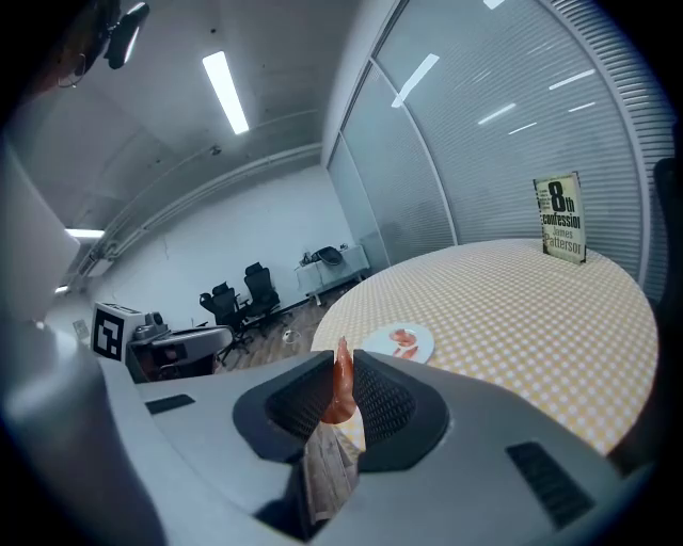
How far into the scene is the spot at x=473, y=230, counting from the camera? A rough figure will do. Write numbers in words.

eighty-six centimetres

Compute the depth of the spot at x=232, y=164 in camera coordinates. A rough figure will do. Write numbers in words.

two hundred forty-one centimetres

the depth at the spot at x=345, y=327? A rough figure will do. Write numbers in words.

forty-seven centimetres

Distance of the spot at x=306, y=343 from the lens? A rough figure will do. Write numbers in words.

one hundred seventy-seven centimetres

